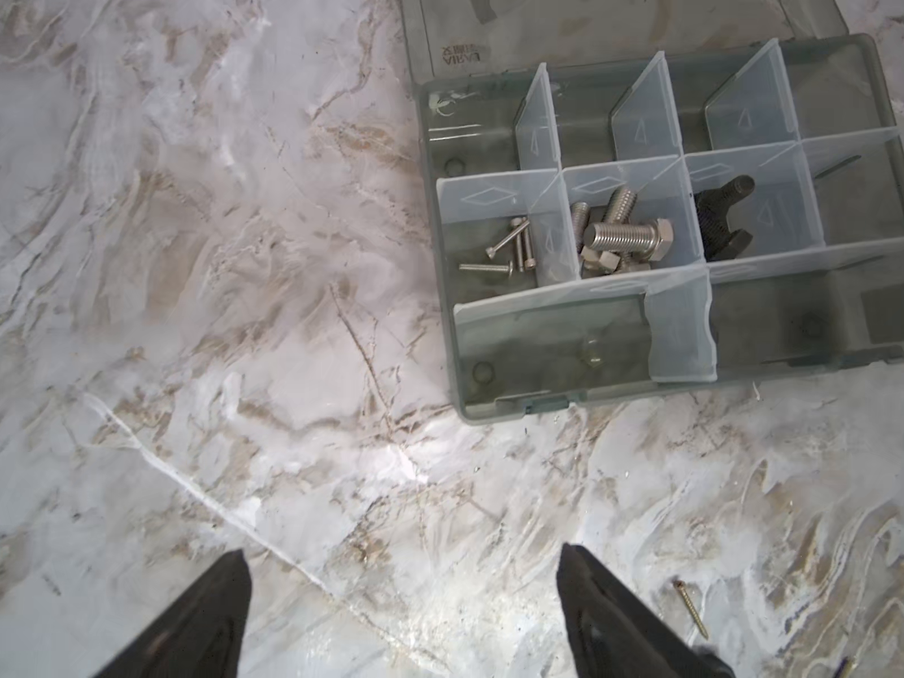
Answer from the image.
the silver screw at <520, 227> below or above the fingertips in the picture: Above
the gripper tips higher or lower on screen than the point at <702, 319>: Lower
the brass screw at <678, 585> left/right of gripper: Right
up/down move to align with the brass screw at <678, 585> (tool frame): 6 inches down
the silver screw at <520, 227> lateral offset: 3 inches right
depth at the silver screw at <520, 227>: 10 inches
